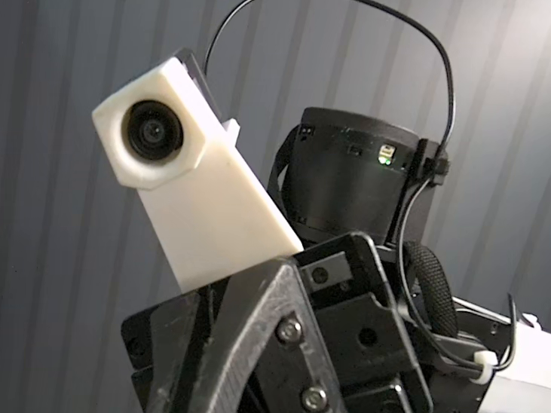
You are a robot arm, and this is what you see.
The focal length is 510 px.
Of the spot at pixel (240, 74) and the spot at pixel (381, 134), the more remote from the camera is the spot at pixel (240, 74).
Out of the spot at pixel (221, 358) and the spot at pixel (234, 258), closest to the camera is the spot at pixel (221, 358).
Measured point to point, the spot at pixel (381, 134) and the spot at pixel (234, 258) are 10 centimeters apart.
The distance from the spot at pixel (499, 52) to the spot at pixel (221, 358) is 65 centimeters.
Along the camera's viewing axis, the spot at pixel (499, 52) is 69 centimeters out.
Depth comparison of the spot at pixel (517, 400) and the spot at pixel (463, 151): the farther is the spot at pixel (463, 151).
